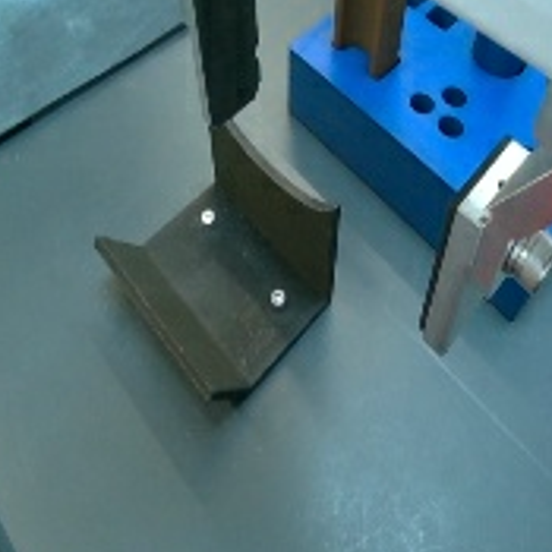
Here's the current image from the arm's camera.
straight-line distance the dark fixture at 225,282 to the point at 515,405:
202 millimetres
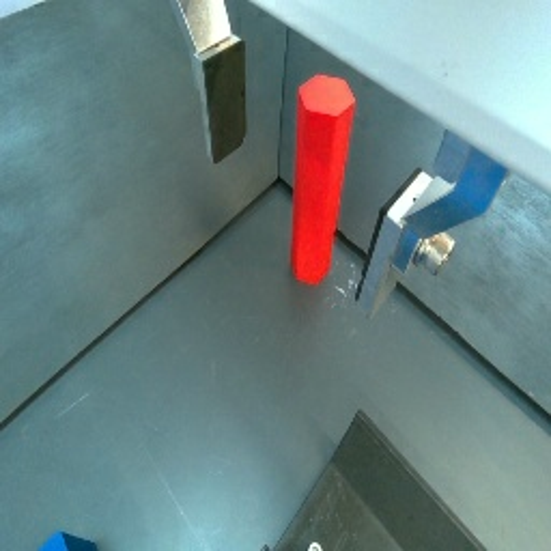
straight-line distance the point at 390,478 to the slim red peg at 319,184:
174 millimetres
